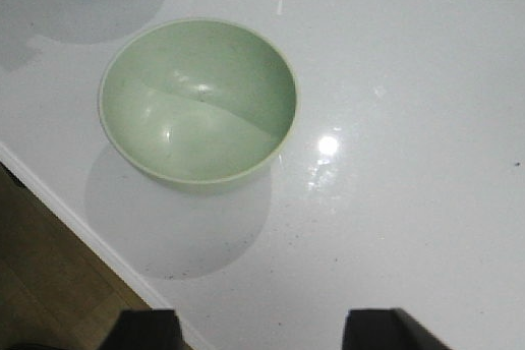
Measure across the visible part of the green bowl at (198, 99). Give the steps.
Real size ≈ 12.9 cm
Edge pixels: (100, 101), (295, 101)
Size in the image = 295 - 100 = 195 px
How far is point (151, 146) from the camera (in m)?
0.379
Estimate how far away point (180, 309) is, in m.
0.338
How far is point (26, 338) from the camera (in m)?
1.047
